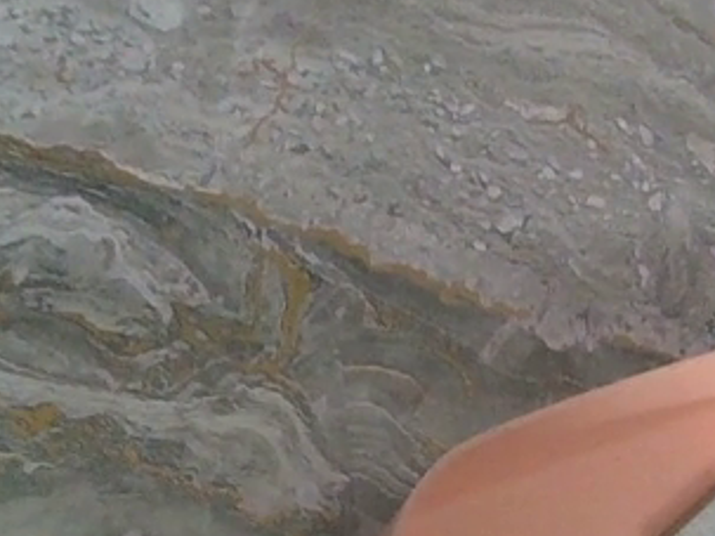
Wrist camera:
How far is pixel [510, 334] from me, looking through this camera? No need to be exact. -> Approximately 19 centimetres.
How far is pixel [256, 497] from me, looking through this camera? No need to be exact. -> Approximately 17 centimetres.
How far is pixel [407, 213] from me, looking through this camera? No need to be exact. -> Approximately 19 centimetres.
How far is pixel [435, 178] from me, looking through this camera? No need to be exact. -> Approximately 20 centimetres.
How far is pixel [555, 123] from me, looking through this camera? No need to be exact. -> Approximately 21 centimetres.
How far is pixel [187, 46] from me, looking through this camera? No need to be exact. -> Approximately 19 centimetres.
